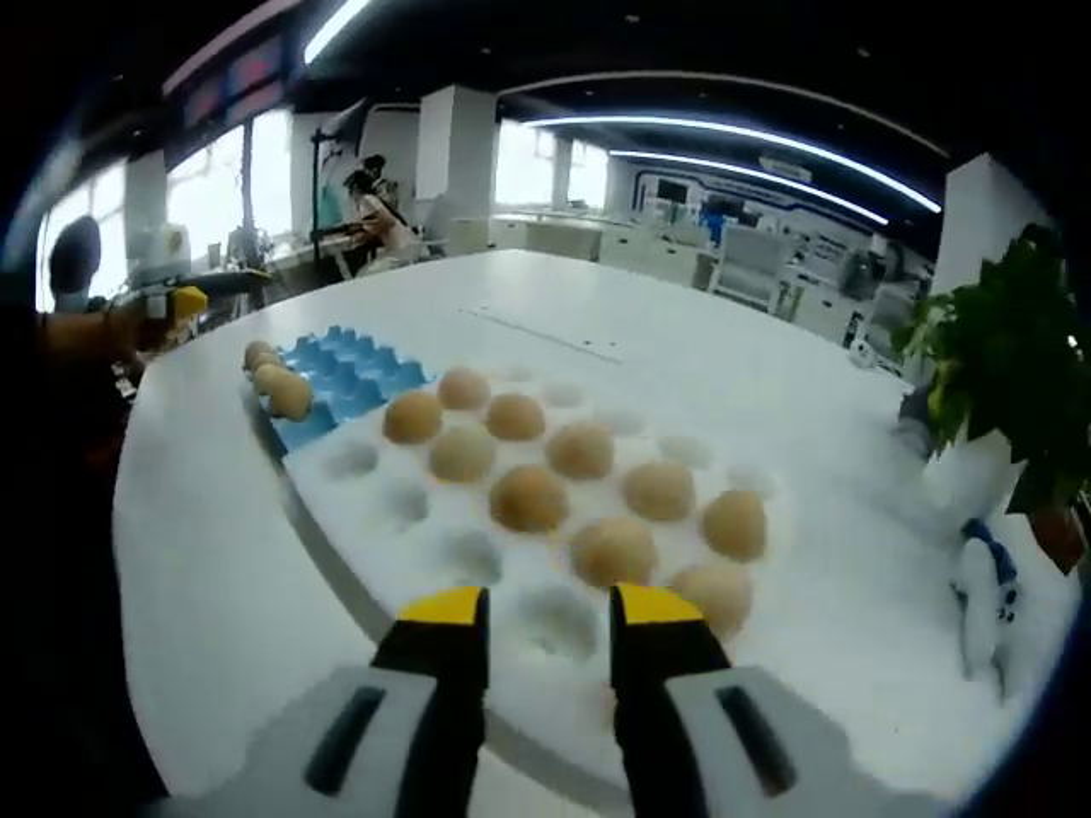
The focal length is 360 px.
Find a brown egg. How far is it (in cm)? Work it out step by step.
Position in the image: (529, 501)
Endpoints: (490, 498), (566, 498)
Apparent size = 566 - 490 = 76 px
True size ≈ 3.9 cm
Distance from the camera = focal length * true size / apparent size = 360 * 3.9 / 76 = 18.5 cm
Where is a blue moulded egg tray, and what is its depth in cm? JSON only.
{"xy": [353, 374], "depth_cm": 29.2}
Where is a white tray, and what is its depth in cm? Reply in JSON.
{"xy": [415, 535], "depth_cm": 16.2}
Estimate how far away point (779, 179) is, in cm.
413.3
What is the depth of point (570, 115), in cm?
393.7
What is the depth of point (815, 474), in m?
0.26
